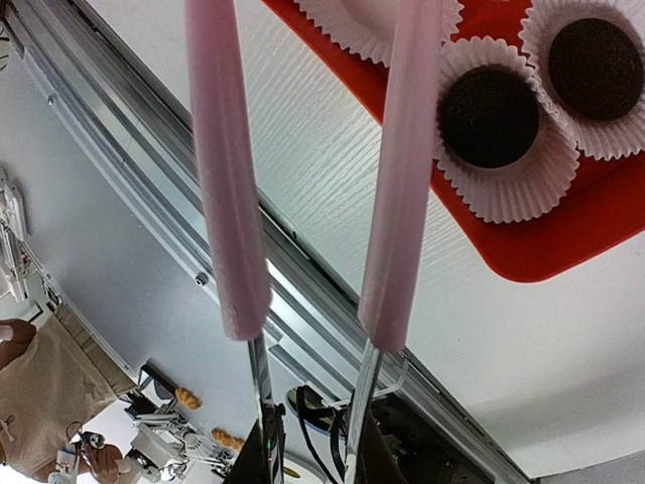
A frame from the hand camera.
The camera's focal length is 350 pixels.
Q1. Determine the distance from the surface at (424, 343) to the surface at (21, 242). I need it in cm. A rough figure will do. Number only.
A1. 77

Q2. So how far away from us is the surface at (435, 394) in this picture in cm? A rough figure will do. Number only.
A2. 27

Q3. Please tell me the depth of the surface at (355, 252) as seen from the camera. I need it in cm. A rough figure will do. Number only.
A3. 22

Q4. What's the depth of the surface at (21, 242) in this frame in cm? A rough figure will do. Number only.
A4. 55

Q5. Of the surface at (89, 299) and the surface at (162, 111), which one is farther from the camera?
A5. surface at (89, 299)

